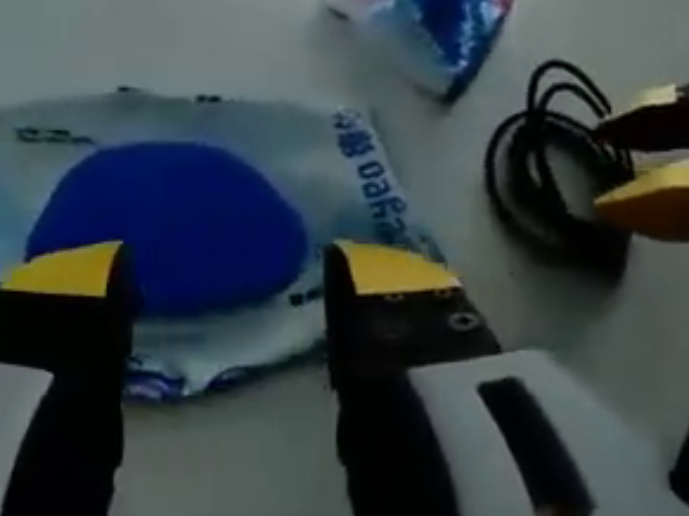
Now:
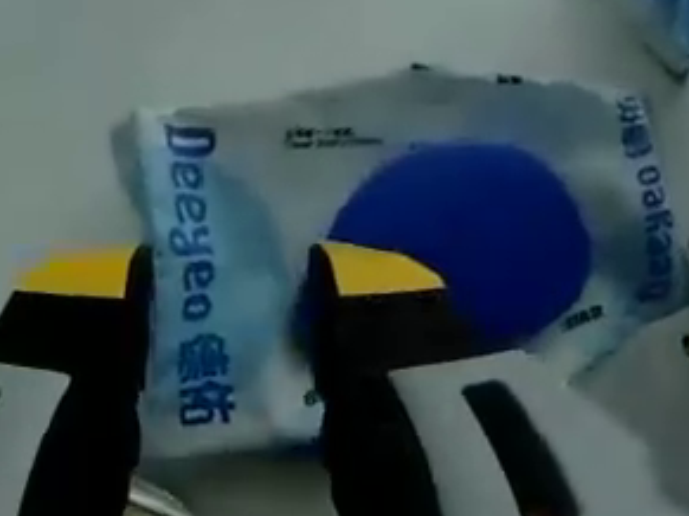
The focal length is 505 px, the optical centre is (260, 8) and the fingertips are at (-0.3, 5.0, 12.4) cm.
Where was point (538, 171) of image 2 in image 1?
[233, 159]
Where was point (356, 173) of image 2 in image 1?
[69, 161]
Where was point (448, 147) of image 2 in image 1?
[147, 145]
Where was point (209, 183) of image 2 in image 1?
out of view
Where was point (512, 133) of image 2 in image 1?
[214, 137]
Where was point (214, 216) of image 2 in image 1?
out of view
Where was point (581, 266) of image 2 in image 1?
[296, 249]
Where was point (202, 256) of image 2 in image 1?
out of view
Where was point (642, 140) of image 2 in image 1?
[362, 142]
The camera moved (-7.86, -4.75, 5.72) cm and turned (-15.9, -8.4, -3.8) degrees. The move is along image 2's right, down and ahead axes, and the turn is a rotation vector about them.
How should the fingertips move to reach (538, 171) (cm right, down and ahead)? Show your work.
In image 1: (233, 159)
Lens distortion: too large to triangulate
Depth by eye ≈ 14.3 cm
Right of the camera ≈ 9.2 cm
Down from the camera ≈ 5.4 cm
From the fingertips = (right, down, depth) - fingertips = (9.2, 5.4, 14.3) - (-0.3, 5.0, 12.4) = (9.5, 0.4, 1.9) cm
Between the fingers? no
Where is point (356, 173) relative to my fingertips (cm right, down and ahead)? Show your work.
In image 1: (69, 161)
Lens distortion: too large to triangulate
Depth by eye ≈ 14.6 cm
Right of the camera ≈ 2.9 cm
Down from the camera ≈ 5.0 cm
From the fingertips = (right, down, depth) - fingertips = (2.9, 5.0, 14.6) - (-0.3, 5.0, 12.4) = (3.2, 0.0, 2.2) cm
Between the fingers? no
